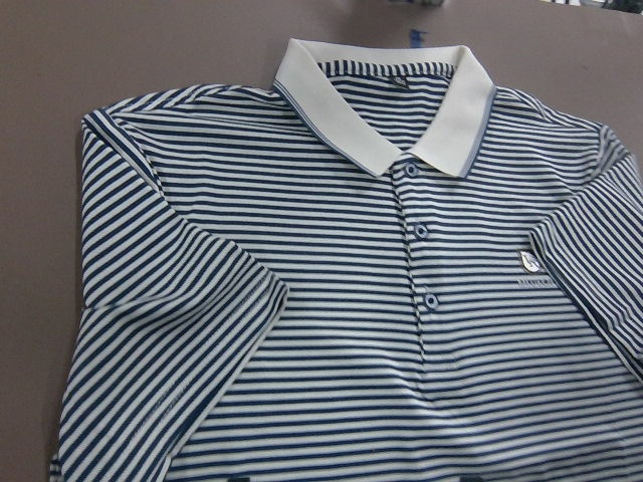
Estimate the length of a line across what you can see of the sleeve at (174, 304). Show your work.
Physical span ≈ 11.0 cm
Edges: (83, 296), (278, 314)
Span in the image = √((278 − 83)² + (314 − 296)²) = 196 px
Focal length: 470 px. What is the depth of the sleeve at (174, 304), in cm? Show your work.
Depth = focal length × physical span ÷ span in the image = 470 × 11.0 ÷ 196 = 26.4 cm
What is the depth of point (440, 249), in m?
0.33
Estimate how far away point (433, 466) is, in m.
0.28
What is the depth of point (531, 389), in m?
0.32
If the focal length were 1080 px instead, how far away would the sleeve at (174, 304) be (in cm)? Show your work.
Depth = focal length × physical span ÷ span in the image = 1080 × 11.0 ÷ 196 = 60.6 cm
